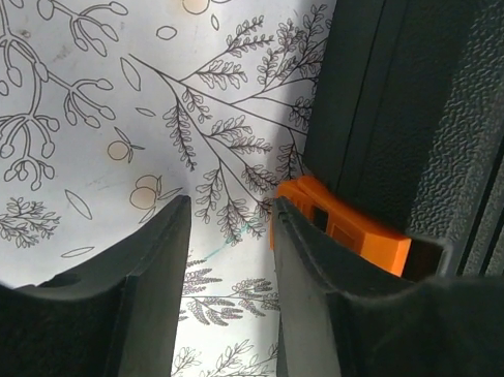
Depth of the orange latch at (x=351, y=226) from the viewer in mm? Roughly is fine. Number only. 122
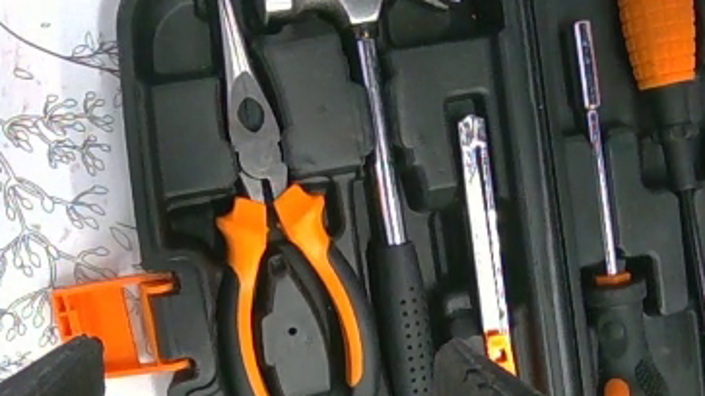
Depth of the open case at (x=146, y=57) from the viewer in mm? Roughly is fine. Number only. 264
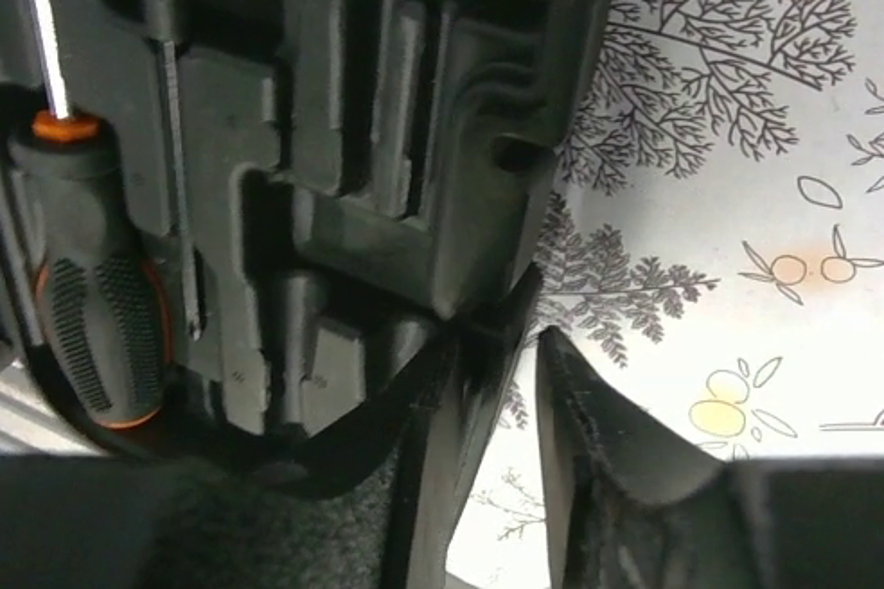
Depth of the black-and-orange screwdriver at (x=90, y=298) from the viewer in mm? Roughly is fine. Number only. 174
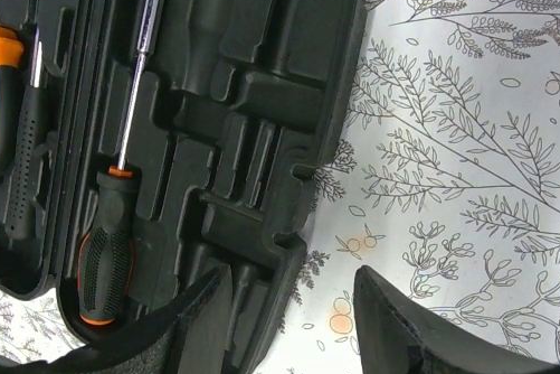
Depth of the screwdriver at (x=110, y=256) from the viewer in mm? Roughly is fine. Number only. 253
